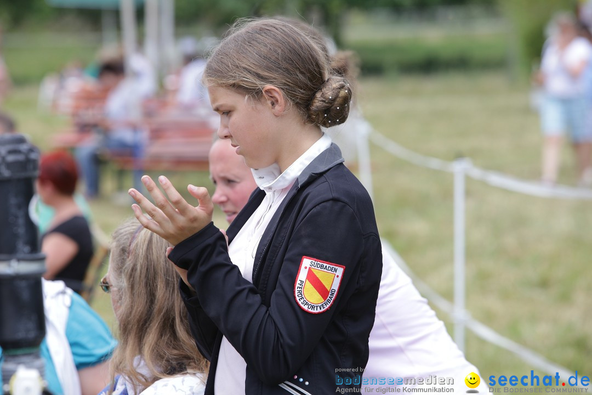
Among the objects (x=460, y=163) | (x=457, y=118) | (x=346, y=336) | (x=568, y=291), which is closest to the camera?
(x=346, y=336)

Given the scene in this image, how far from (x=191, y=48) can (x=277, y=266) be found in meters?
23.0

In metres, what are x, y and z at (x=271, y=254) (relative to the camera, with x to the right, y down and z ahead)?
(-0.05, 0.12, 2.79)

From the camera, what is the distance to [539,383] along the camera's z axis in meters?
6.82

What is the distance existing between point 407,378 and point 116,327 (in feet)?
3.29

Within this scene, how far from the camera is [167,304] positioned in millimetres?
3758

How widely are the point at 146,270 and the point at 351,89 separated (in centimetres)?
90

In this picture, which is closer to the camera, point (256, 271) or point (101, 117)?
point (256, 271)

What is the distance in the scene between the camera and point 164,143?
54.0 feet

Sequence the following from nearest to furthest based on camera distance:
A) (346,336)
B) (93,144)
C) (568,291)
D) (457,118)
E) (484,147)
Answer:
(346,336) → (568,291) → (93,144) → (484,147) → (457,118)

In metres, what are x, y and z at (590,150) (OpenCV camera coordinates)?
(3.55, -0.57, 15.85)

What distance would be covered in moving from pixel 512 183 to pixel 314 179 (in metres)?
4.71

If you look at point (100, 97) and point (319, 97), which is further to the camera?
point (100, 97)

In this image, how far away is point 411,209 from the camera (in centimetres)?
1442

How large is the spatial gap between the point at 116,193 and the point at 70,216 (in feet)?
32.1

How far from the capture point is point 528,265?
10.7 meters

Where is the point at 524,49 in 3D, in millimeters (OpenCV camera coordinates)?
(6794, -4413, 39125)

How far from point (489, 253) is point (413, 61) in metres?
40.7

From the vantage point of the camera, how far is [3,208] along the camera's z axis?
1932 millimetres

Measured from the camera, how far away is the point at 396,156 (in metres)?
20.6

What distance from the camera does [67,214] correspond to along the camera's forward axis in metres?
8.08

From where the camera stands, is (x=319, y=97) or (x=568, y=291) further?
(x=568, y=291)

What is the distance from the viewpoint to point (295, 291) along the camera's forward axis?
2.61 m
